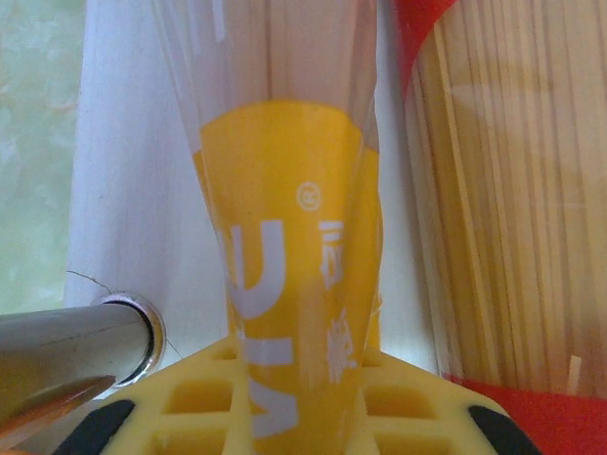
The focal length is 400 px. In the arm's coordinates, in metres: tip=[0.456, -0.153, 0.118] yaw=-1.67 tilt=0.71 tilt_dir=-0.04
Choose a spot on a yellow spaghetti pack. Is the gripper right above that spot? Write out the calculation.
Yellow spaghetti pack: at (285, 220)
Going straight down, the gripper lands at: (299, 334)
Gap right in the picture ≈ 0.000 m
Gap up in the picture ≈ 0.020 m
Picture right, in the arm's axes = (cos(yaw), sin(yaw)) = (cos(-1.67), sin(-1.67)) = (-0.099, -0.995)
Picture up, in the arm's axes = (-sin(yaw), cos(yaw)) = (0.995, -0.099)
Move = gap right × picture right + gap up × picture up = 0.000 × (-0.099, -0.995) + 0.020 × (0.995, -0.099) = (0.020, -0.002) m
New position = tip + move = (0.456, -0.153) + (0.020, -0.002) = (0.476, -0.155) m
Length of the move = √(0.020² + (-0.002)²) = 0.02010 m
Lined up (within 0.02 m)? 0.02010 ≥ 0.02, so no
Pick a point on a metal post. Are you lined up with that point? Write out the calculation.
Metal post: at (59, 343)
Going straight down, the gripper lands at: (299, 334)
Gap right in the picture ≈ -0.055 m
Gap up in the picture ≈ -0.001 m
Picture right, in the arm's axes = (cos(yaw), sin(yaw)) = (cos(-1.67), sin(-1.67)) = (-0.099, -0.995)
Picture up, in the arm's axes = (-sin(yaw), cos(yaw)) = (0.995, -0.099)
Move = gap right × picture right + gap up × picture up = -0.055 × (-0.099, -0.995) + (-0.001) × (0.995, -0.099) = (0.004, 0.055) m
New position = tip + move = (0.456, -0.153) + (0.004, 0.055) = (0.460, -0.098) m
Length of the move = √(0.004² + 0.055²) = 0.055 m
Lined up (within 0.02 m)? 0.055 ≥ 0.02, so no
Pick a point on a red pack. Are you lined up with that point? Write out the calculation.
Red pack: at (510, 169)
Going straight down, the gripper lands at: (299, 334)
Gap right in the picture ≈ 0.053 m
Gap up in the picture ≈ 0.041 m
Picture right, in the arm's axes = (cos(yaw), sin(yaw)) = (cos(-1.67), sin(-1.67)) = (-0.099, -0.995)
Picture up, in the arm's axes = (-sin(yaw), cos(yaw)) = (0.995, -0.099)
Move = gap right × picture right + gap up × picture up = 0.053 × (-0.099, -0.995) + 0.041 × (0.995, -0.099) = (0.036, -0.057) m
New position = tip + move = (0.456, -0.153) + (0.036, -0.057) = (0.492, -0.210) m
Length of the move = √(0.036² + (-0.057)²) = 0.067 m
Lined up (within 0.02 m)? 0.067 ≥ 0.02, so no
